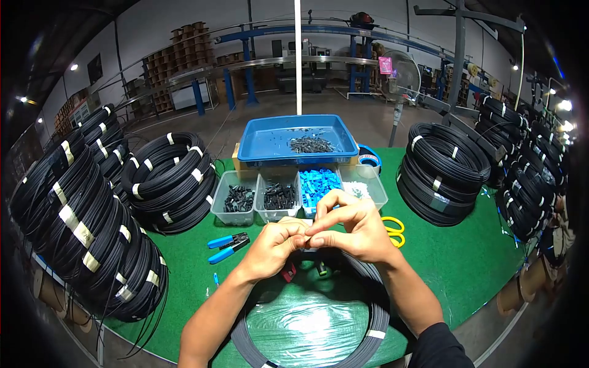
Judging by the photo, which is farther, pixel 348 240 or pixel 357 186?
pixel 357 186

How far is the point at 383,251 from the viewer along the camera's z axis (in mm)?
206

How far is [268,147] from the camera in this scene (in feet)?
1.991

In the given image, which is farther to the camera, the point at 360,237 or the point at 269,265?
the point at 269,265

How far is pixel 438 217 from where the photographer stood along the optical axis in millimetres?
425

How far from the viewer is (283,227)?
26.9 centimetres

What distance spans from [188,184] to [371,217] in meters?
0.446

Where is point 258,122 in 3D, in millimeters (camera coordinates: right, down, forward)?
(-135, -247, 696)

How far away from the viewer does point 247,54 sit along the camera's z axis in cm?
324.0

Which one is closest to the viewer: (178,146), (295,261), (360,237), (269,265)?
(360,237)

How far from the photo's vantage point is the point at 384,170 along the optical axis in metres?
0.658

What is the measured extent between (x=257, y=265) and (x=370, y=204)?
0.169 meters

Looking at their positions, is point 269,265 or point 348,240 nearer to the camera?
point 348,240

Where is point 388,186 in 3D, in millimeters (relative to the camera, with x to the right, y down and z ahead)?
(333, 2, 601)

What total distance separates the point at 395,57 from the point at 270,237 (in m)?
1.458

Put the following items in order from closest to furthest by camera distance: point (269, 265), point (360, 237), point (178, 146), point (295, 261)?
1. point (360, 237)
2. point (269, 265)
3. point (295, 261)
4. point (178, 146)

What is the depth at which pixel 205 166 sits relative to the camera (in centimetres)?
51.1

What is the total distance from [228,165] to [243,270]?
0.546 m

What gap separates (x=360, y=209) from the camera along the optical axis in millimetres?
222

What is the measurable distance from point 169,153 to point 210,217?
288 millimetres

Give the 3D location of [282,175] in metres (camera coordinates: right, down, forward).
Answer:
(-0.033, -0.031, 0.581)

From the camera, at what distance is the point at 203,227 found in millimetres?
501

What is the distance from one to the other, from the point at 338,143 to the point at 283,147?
0.187 metres
